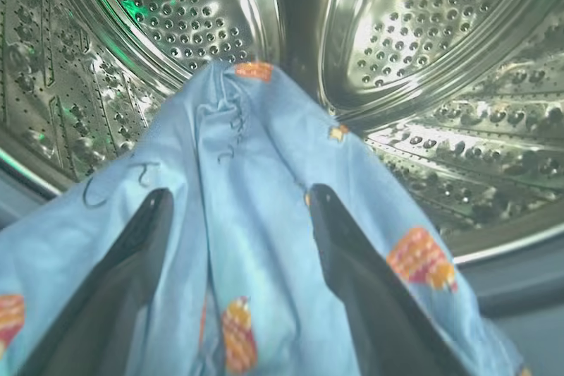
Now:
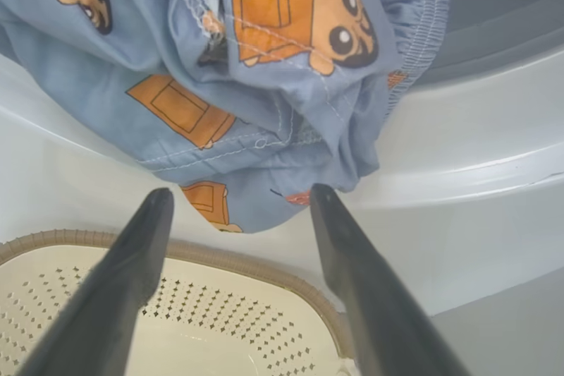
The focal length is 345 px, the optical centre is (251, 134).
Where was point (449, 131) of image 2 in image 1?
out of view
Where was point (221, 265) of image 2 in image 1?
out of view
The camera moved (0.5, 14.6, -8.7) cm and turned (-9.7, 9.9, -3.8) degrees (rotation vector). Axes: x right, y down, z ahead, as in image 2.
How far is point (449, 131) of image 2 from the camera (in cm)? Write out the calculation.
Same point in image 1: out of view, so can't triangulate
Depth by eye ≈ 18.4 cm
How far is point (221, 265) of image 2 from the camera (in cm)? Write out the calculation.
Same point in image 1: out of view, so can't triangulate
Depth by eye ≈ 26.4 cm
